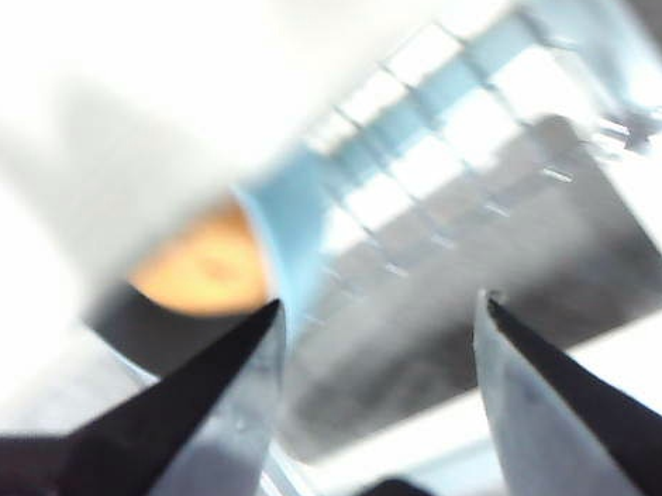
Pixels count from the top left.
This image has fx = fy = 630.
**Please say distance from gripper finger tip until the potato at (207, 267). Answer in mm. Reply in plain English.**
approx 79 millimetres

